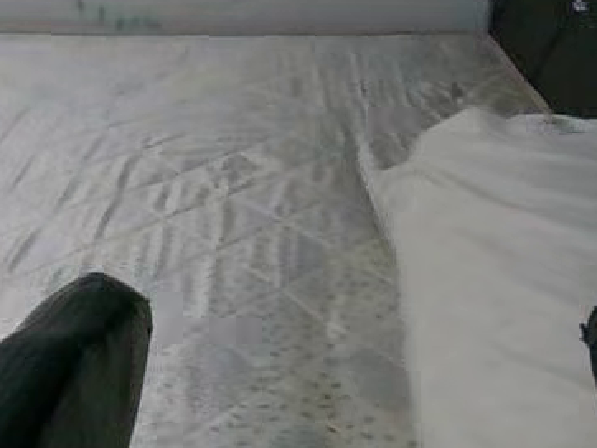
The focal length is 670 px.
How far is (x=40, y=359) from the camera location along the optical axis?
71mm

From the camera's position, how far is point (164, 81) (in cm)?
118.1

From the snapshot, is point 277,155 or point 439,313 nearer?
point 439,313

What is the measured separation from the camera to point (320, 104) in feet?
3.59

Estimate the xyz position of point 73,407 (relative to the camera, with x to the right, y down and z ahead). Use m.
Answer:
(-0.024, 0.020, 0.070)

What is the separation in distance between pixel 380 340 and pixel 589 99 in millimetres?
527

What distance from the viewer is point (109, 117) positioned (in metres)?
1.05

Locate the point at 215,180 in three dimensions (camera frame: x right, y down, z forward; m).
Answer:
(-0.107, -0.055, 0.888)

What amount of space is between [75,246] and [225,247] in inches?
6.56

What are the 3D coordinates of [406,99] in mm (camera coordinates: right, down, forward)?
(178, -200, 1112)

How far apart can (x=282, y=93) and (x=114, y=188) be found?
1.246 feet

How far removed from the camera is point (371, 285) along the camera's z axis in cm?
70.6

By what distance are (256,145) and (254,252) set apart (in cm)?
26.4

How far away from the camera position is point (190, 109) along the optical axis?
3.543ft

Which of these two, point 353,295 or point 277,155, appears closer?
point 353,295

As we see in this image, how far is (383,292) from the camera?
69.8 cm

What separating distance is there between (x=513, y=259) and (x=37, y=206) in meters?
0.58

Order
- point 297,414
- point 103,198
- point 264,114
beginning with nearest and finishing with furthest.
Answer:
point 297,414 < point 103,198 < point 264,114

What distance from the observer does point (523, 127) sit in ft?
2.28

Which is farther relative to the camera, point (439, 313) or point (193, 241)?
point (193, 241)

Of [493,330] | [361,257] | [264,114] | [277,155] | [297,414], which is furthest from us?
[264,114]

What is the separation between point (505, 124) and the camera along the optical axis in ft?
2.35

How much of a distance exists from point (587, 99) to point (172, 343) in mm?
671
